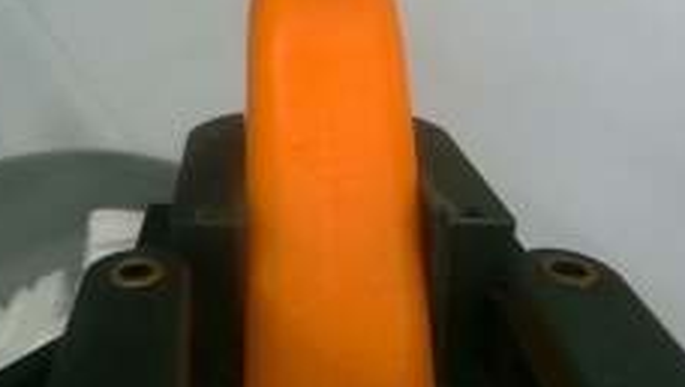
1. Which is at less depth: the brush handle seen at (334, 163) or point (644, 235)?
brush handle seen at (334, 163)
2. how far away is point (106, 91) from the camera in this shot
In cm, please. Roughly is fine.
29
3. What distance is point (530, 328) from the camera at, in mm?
71
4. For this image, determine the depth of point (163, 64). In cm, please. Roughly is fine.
30
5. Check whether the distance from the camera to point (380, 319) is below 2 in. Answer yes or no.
no
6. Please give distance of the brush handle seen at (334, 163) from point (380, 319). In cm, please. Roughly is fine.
2
